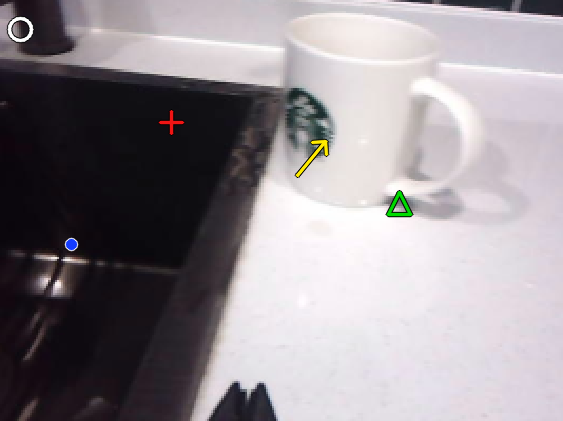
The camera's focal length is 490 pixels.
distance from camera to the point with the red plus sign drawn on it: 43.1cm
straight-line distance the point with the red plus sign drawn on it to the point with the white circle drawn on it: 16.8cm
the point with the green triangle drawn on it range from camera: 29.9cm
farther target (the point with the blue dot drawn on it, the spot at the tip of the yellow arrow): the point with the blue dot drawn on it
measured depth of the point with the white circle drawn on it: 45.8cm
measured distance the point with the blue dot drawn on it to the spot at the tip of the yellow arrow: 34.7cm
